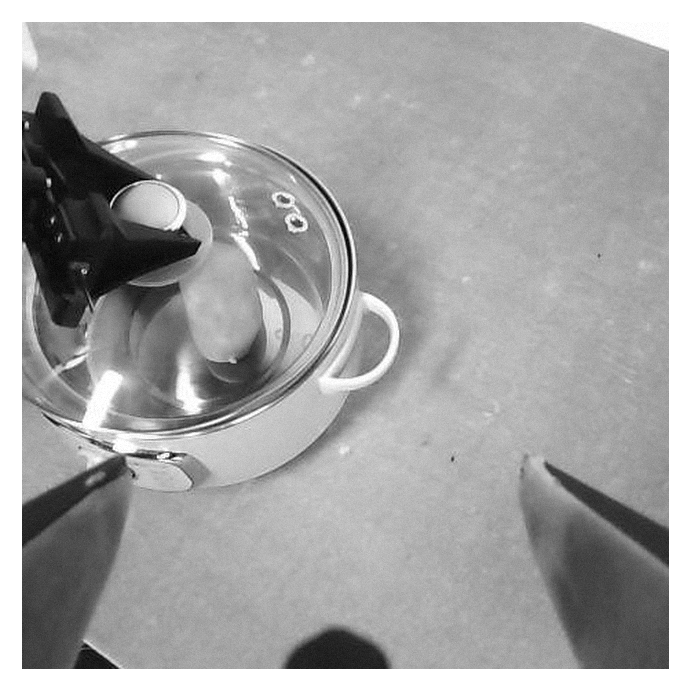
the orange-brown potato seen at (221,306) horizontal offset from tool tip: left 7.4 centimetres
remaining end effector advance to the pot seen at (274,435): 24.6 centimetres
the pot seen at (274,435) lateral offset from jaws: left 3.4 centimetres
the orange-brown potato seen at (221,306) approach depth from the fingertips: 30.2 centimetres
